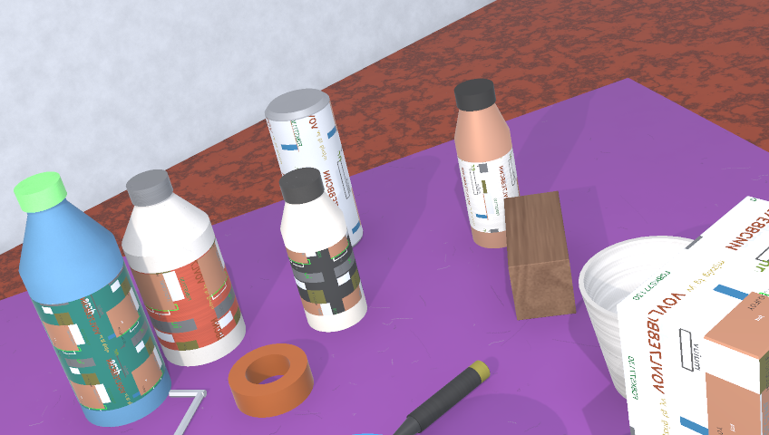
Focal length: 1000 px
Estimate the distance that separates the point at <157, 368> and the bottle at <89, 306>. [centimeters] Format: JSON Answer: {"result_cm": 7.9}
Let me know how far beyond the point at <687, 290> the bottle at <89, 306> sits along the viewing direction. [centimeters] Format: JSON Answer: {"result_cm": 22.4}
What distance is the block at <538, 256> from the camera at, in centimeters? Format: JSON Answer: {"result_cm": 69.4}
